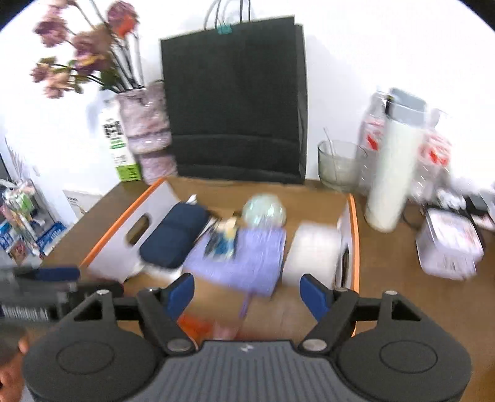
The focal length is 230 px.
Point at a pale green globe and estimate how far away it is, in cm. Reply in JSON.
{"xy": [264, 210], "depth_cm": 31.5}
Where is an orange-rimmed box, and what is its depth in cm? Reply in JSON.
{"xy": [353, 228], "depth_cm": 25.4}
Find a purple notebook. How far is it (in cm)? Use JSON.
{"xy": [247, 259], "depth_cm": 29.5}
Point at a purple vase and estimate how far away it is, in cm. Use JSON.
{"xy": [145, 130], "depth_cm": 39.8}
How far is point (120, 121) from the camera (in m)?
0.431
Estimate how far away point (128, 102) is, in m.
0.358
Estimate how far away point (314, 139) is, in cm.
41.9
